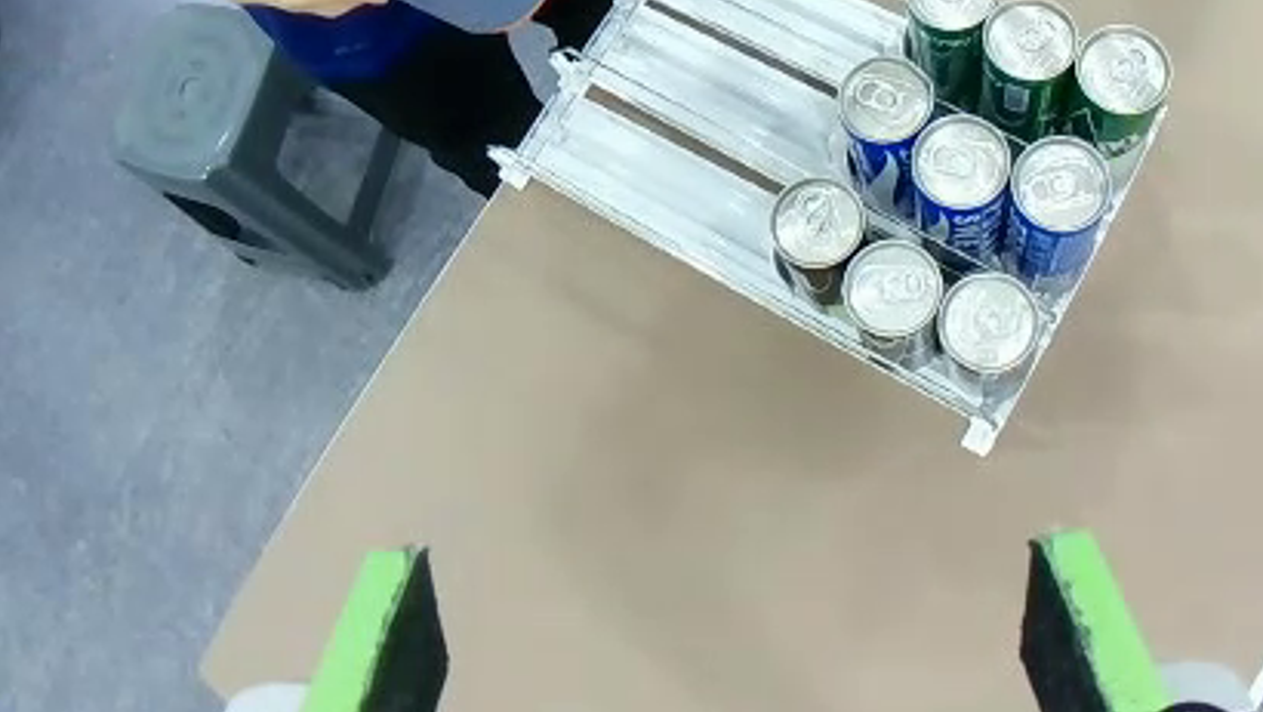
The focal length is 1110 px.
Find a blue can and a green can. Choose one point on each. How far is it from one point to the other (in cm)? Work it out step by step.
Blue can: at (959, 152), depth ≈ 56.5 cm
Green can: at (1027, 35), depth ≈ 57.8 cm
Gap across the image ≈ 7.6 cm
Depth gap = 57.8 - 56.5 = 1.3 cm
Total distance = √(gap across the image² + depth gap²) = √(7.6² + 1.3²) = 7.7 cm
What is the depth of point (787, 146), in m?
0.732
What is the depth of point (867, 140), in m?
0.580
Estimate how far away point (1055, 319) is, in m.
0.658
